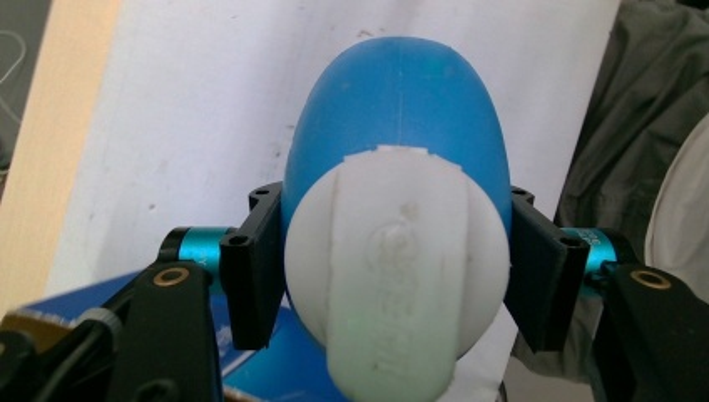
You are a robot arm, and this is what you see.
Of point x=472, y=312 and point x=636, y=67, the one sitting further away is point x=636, y=67.
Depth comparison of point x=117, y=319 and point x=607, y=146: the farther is point x=607, y=146.
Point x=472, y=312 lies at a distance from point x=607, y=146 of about 425 mm.
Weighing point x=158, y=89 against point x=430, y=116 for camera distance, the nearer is point x=430, y=116.
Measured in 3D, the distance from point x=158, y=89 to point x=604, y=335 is 435 mm.
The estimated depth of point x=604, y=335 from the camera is 70 mm.
